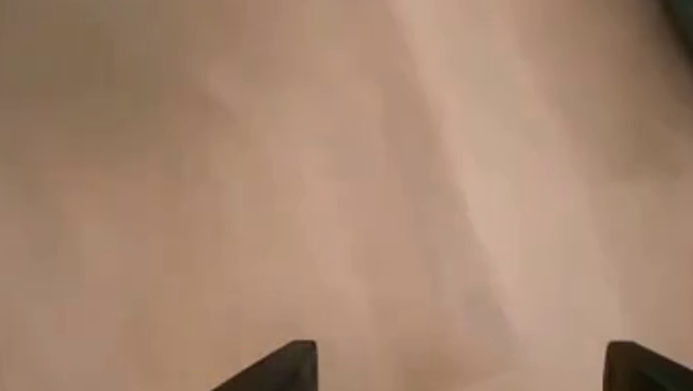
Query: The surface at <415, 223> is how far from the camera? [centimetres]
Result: 24.5
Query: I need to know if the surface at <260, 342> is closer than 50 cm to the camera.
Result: Yes.
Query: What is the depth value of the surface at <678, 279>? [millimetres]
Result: 235
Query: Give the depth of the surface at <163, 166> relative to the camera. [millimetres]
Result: 254
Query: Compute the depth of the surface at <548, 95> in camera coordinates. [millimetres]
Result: 256
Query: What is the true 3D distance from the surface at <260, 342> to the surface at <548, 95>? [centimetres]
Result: 15.1
